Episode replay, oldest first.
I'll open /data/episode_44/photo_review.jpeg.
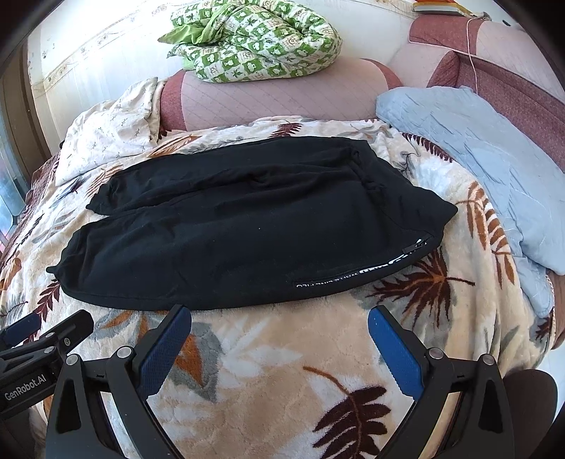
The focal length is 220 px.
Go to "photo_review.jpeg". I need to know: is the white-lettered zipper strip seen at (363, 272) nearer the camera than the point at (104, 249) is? Yep.
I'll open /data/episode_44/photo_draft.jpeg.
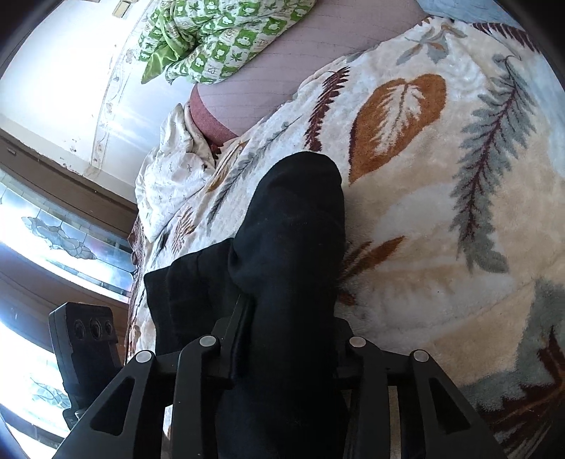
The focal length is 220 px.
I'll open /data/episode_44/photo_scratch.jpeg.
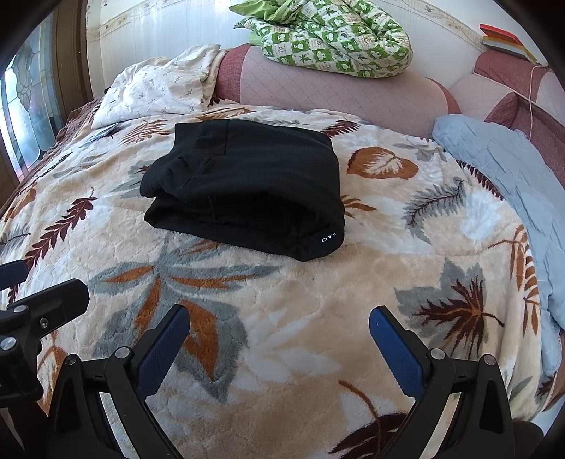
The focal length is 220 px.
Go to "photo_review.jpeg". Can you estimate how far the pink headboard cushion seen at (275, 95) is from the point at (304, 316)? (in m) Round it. 0.56
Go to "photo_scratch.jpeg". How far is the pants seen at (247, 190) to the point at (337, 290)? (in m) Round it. 0.10
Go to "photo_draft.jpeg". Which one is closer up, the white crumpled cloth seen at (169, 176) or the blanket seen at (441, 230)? blanket
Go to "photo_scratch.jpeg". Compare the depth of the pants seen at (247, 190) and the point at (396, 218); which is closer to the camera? pants seen at (247, 190)
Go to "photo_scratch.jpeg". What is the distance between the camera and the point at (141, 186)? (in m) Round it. 0.17
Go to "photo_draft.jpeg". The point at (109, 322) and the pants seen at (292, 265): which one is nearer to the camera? pants seen at (292, 265)
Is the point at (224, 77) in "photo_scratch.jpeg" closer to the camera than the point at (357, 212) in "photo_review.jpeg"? Nope.
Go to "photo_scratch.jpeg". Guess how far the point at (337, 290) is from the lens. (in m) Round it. 0.15
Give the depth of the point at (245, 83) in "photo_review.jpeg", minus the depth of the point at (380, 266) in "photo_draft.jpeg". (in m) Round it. 0.33
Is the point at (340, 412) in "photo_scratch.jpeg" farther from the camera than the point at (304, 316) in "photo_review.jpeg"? Nope.
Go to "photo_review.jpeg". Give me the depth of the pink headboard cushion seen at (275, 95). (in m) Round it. 0.49
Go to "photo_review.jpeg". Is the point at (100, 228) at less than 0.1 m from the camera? Nope.
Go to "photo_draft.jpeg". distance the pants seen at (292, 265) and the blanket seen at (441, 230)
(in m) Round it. 0.10
